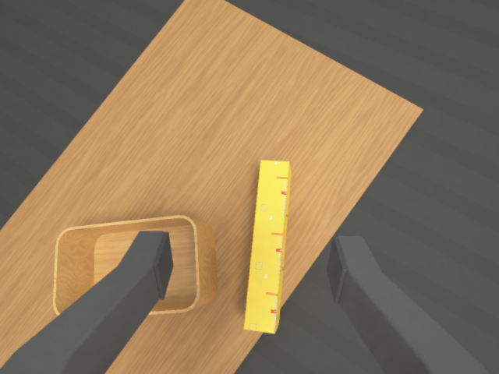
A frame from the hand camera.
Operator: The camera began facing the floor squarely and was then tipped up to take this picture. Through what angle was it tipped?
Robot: 15 degrees.
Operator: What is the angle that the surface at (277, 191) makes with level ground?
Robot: 0 degrees.
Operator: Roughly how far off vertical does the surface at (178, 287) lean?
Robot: 90 degrees.
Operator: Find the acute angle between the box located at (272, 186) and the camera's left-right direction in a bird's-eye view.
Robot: 84 degrees.
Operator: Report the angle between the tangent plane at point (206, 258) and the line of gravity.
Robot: 0 degrees.
